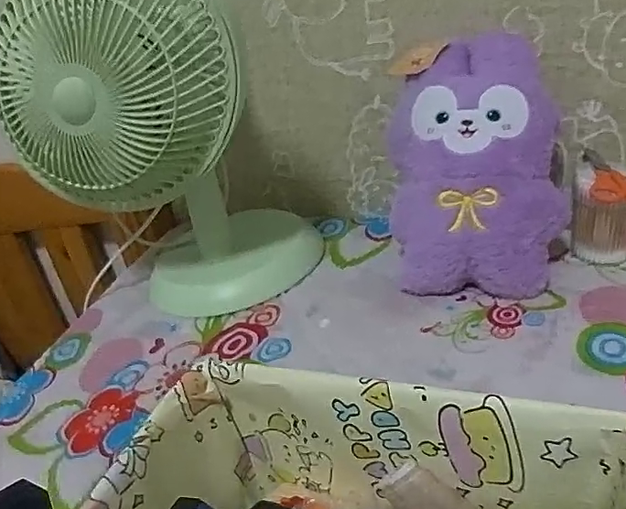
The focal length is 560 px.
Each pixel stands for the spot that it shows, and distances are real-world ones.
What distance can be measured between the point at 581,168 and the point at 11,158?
722mm

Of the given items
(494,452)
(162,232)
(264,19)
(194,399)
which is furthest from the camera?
(162,232)

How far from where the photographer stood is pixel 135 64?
0.34 m

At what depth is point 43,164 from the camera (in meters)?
0.41

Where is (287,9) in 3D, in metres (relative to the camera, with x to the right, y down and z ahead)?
(-0.034, -0.237, 0.513)

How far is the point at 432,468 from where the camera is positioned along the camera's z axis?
0.693 ft

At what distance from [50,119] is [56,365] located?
216mm

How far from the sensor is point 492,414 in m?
0.19

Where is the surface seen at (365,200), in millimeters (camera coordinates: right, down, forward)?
(53, -56, 581)

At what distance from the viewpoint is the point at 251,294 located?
1.560 feet

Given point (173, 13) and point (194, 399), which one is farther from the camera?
point (173, 13)

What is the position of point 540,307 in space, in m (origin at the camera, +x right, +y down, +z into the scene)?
(0.168, 0.037, 0.392)

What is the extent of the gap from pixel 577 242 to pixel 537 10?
206mm

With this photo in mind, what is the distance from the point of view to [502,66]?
42.3 centimetres

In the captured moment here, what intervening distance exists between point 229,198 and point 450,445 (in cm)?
48.7

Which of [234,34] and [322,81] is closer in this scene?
[234,34]

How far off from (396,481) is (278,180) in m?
0.46

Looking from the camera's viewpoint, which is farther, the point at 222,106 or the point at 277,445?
the point at 222,106

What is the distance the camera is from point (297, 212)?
0.62 m

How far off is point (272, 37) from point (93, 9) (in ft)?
0.78

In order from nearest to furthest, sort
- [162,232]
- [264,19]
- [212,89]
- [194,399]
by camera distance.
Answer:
[194,399]
[212,89]
[264,19]
[162,232]

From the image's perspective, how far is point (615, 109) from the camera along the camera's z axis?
43.7 centimetres

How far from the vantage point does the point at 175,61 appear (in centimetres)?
34.6
